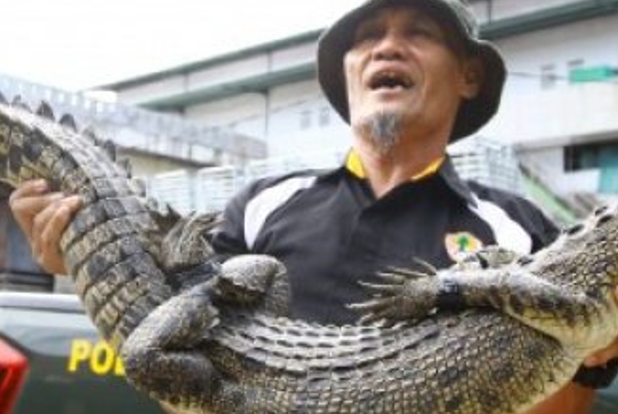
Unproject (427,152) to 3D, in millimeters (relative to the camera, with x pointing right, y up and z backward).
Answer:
(266, 122, -2112)

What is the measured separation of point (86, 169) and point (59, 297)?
2.58 ft

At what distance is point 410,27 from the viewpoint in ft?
6.98

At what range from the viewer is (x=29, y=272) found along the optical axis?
37.5 feet

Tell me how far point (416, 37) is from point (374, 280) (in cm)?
57

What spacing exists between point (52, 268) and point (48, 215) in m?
0.17

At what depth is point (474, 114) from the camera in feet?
7.92

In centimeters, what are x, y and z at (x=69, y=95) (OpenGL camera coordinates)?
(-409, 189, -1596)

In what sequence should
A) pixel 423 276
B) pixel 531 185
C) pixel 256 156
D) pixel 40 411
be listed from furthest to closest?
1. pixel 256 156
2. pixel 531 185
3. pixel 40 411
4. pixel 423 276

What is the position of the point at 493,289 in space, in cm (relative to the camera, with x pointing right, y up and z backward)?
(34, -15, -174)

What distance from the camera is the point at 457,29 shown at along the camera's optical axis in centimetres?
212

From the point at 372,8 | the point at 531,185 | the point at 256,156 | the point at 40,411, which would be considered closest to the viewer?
the point at 372,8

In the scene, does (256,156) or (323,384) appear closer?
(323,384)

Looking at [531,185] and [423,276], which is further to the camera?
[531,185]

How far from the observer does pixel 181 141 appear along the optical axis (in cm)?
1824

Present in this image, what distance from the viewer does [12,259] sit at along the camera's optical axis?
11165 millimetres

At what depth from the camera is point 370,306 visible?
5.87 ft

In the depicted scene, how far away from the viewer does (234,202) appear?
7.47 ft

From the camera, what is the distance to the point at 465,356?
1.75 m

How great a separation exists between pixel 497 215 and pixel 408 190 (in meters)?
0.21

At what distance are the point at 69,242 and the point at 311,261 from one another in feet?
1.83

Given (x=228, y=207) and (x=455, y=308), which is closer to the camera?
(x=455, y=308)

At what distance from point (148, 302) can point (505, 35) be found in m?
25.8
